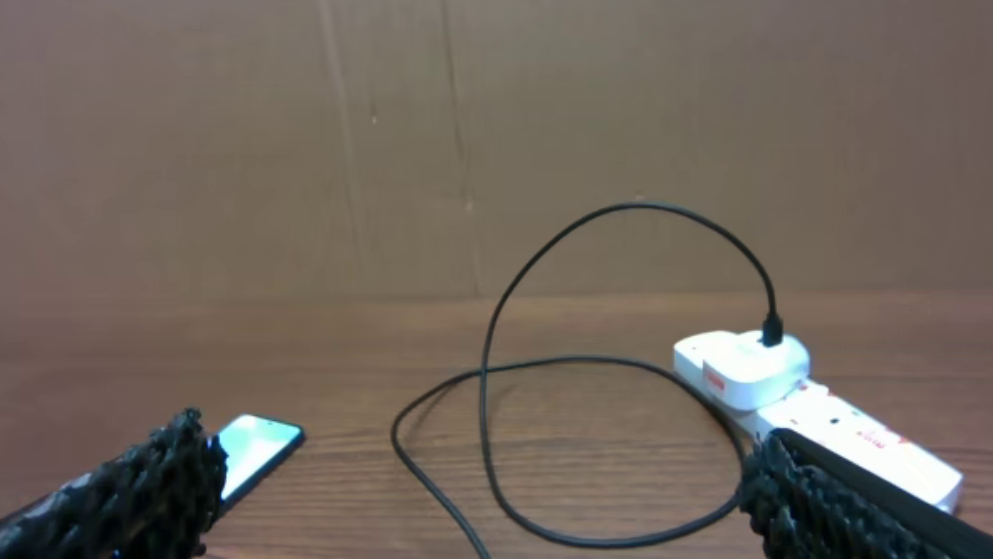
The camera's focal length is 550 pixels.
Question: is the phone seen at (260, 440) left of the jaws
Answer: Yes

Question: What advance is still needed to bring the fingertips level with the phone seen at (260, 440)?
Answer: 0.26 m

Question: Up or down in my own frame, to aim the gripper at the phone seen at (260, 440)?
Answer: Down

